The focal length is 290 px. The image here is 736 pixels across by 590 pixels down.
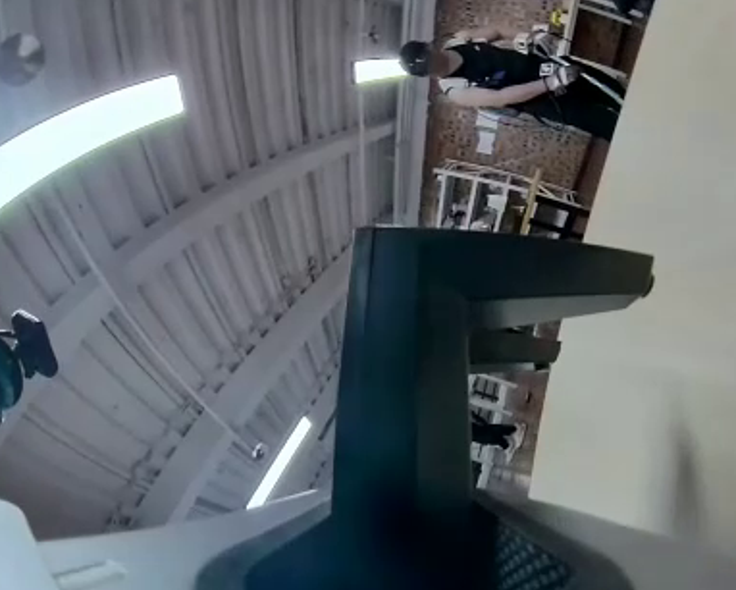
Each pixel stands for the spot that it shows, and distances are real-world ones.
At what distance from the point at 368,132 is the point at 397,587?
3878 mm

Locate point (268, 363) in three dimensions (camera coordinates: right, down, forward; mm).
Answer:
(-1003, 656, 2814)

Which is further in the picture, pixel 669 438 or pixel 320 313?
pixel 320 313

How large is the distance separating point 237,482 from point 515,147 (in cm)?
571.6

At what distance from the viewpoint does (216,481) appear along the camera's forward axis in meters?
2.65

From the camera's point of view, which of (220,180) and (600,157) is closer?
(220,180)

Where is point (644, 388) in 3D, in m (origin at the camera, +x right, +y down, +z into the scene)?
(0.247, 0.076, 0.179)

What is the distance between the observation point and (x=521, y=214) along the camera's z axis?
2588 millimetres

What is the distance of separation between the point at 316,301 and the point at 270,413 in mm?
1542

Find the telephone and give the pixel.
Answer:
[399,498]

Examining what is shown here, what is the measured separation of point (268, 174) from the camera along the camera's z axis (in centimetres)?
223.6

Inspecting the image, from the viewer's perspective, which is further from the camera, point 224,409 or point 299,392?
point 299,392

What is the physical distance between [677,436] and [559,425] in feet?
0.79

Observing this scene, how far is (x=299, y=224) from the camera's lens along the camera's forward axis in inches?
127.88

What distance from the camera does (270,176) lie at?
2.26 m

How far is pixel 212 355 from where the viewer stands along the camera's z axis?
249.3cm

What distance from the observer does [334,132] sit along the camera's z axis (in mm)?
3274

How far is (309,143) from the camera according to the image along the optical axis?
9.534 ft
